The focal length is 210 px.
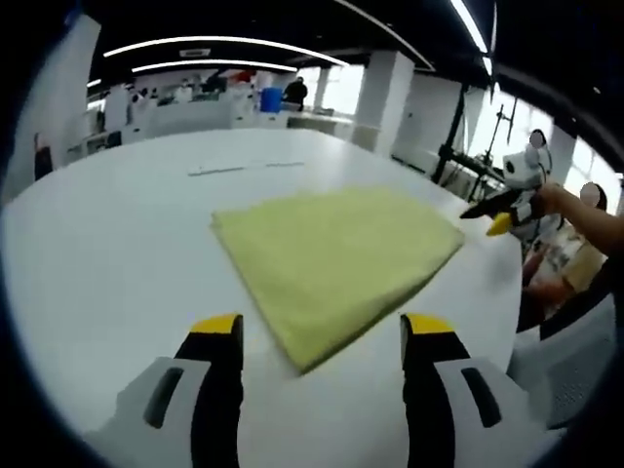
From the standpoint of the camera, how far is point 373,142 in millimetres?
3912

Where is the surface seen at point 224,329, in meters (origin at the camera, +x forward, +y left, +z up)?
(0.087, 0.048, -0.049)

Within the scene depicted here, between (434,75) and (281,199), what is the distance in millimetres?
5425

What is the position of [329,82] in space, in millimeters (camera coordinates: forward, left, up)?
(5072, -256, 4445)

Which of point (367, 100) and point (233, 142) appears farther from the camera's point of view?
point (367, 100)

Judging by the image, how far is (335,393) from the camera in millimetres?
115

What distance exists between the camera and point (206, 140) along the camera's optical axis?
636mm

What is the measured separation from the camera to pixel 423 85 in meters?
3.598

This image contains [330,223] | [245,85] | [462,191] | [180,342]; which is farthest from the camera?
[245,85]

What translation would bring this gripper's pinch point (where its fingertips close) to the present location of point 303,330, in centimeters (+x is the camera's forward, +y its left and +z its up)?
(3.2, 1.1, -3.1)

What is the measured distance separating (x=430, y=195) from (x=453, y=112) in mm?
4592

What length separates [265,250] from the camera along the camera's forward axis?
0.227 meters

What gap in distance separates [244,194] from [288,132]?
743mm

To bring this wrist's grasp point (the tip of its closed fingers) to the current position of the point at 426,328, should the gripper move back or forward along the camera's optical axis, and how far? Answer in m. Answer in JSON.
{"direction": "back", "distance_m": 0.034}

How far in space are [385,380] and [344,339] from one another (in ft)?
0.166

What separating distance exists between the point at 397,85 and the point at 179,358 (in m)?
4.803

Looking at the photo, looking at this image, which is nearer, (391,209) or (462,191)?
(391,209)

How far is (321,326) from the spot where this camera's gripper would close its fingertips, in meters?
0.049

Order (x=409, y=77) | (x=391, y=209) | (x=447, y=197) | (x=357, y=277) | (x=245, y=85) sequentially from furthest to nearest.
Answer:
(x=245, y=85)
(x=409, y=77)
(x=447, y=197)
(x=391, y=209)
(x=357, y=277)

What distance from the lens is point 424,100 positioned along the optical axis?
373.7 centimetres

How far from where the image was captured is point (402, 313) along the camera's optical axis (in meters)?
0.186

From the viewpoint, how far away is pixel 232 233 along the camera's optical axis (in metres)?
0.238

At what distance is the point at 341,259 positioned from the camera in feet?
0.785

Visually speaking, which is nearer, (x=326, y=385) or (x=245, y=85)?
(x=326, y=385)

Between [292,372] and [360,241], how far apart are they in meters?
0.192

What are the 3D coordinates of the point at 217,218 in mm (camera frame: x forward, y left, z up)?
(259, 140, 16)

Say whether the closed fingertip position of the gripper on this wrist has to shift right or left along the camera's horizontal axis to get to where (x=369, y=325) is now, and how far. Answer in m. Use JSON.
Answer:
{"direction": "right", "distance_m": 0.046}
